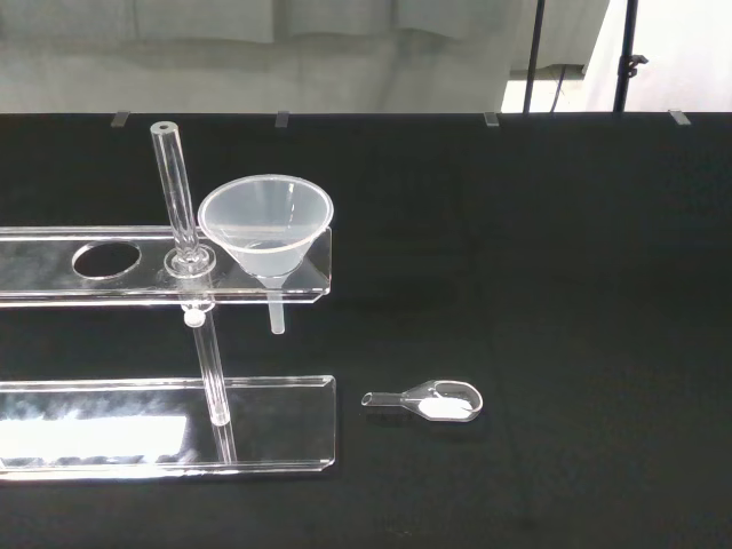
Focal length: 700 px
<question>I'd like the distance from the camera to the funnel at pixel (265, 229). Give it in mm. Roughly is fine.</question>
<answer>503</answer>
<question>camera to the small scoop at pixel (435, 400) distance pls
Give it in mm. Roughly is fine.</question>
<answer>621</answer>
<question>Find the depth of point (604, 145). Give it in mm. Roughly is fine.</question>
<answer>996</answer>
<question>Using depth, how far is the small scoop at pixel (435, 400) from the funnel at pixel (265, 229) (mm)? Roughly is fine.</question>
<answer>229</answer>
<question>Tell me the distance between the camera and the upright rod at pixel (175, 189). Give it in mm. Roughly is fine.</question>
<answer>449</answer>
